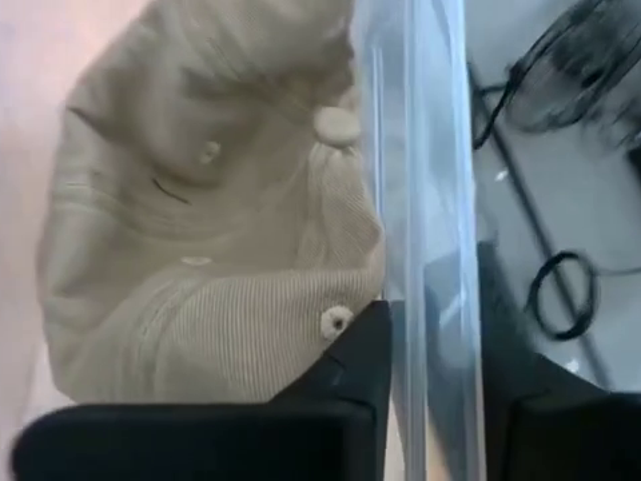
Gripper aimed at the binned tan hat at (204, 227), within 4cm? Reply YES or NO. Answer: NO.
Tool tip moves 3cm along its heading. Still short of the binned tan hat at (204, 227) afterwards? Reply YES or NO. Answer: YES.
